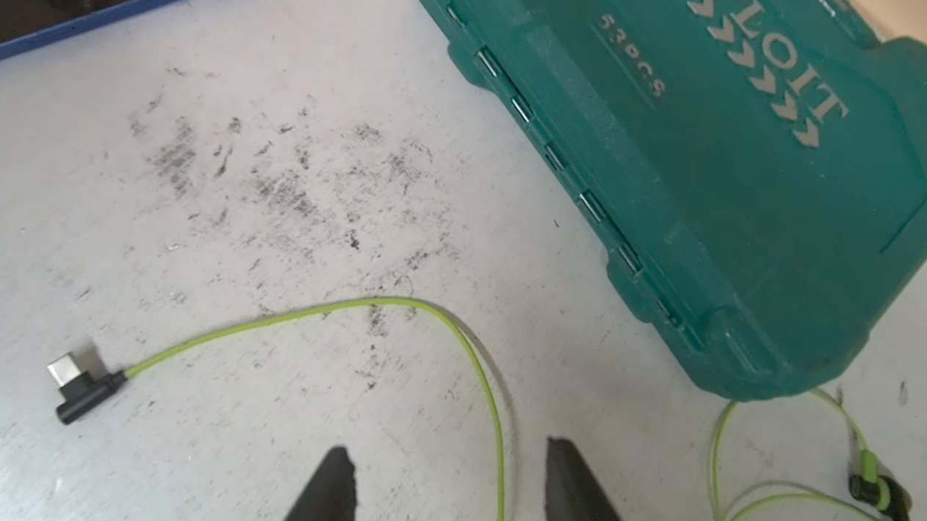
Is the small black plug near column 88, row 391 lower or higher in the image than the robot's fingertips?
The small black plug near column 88, row 391 is higher in the image.
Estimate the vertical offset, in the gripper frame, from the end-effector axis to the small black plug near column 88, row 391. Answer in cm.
It's 4.7 cm down in the gripper's frame.
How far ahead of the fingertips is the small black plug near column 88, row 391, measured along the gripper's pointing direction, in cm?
I'd say 6.2 cm.
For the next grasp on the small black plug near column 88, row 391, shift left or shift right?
Confirmed: left.
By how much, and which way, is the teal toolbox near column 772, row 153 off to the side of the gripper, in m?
Should be 0.137 m to the right.
